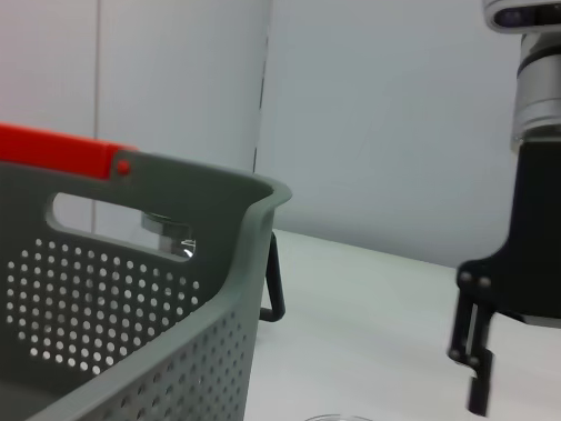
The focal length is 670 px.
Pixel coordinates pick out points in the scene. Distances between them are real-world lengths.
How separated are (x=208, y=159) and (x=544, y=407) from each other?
476 millimetres

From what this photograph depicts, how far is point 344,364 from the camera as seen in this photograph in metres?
0.591

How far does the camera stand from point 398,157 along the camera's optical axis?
3.035ft

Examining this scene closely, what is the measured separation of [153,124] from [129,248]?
304mm

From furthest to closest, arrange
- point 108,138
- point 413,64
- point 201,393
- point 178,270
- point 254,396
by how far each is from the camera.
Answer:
point 413,64, point 108,138, point 254,396, point 178,270, point 201,393

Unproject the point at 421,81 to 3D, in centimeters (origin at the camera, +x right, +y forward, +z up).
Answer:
(18.2, 89.4, 16.7)

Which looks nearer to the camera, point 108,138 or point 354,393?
point 354,393

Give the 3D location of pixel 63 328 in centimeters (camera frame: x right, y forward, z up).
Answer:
(-14.9, 46.1, -8.1)

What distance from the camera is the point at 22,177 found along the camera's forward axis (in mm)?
448

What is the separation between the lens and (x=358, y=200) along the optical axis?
3.136ft

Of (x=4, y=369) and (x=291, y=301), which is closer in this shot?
(x=4, y=369)

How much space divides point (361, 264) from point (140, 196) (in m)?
0.479

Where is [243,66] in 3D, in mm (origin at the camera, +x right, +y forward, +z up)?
(-48, 895, 190)

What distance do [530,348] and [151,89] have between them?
1.502 ft

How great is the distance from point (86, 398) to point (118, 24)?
0.483 m

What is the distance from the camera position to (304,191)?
97.7cm

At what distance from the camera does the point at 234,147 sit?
0.919 m

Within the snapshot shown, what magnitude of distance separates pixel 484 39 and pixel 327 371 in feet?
1.632

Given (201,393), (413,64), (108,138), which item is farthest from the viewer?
(413,64)

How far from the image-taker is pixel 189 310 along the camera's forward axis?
418 millimetres

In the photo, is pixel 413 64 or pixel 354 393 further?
pixel 413 64

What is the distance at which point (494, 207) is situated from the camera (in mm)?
901

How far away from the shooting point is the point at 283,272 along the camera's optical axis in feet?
2.620
